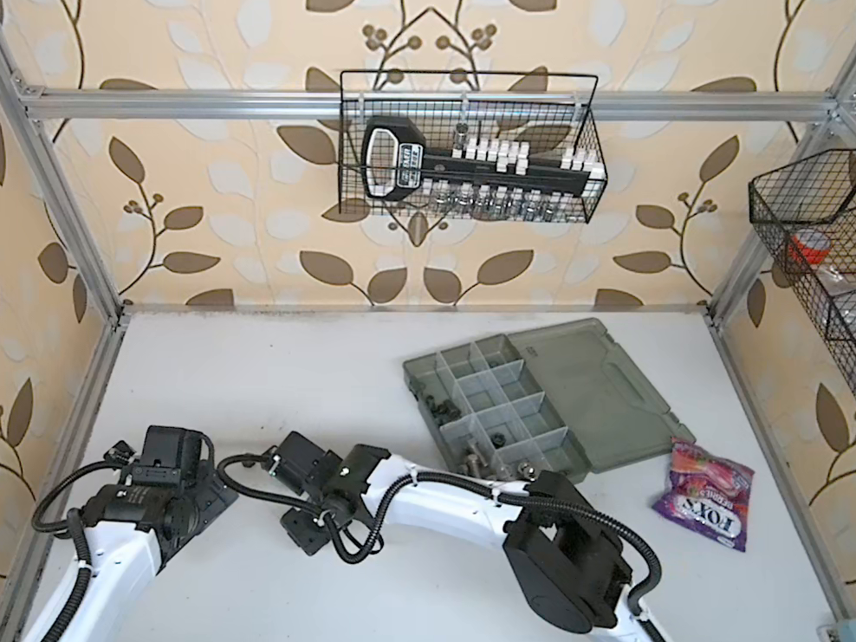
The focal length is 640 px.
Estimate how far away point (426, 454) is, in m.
1.036
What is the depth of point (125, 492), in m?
0.595
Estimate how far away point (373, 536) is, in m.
0.633
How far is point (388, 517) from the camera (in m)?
0.661
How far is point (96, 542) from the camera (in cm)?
54.7
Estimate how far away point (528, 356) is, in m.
1.131
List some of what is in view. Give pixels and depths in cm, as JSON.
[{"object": "grey compartment organizer box", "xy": [571, 392], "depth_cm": 109.0}]
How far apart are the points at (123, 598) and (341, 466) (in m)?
0.268
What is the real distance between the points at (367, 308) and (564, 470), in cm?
49.7
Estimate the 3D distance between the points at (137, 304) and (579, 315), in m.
0.864
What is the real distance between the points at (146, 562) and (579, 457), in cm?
67.1
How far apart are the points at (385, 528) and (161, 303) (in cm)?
79.7
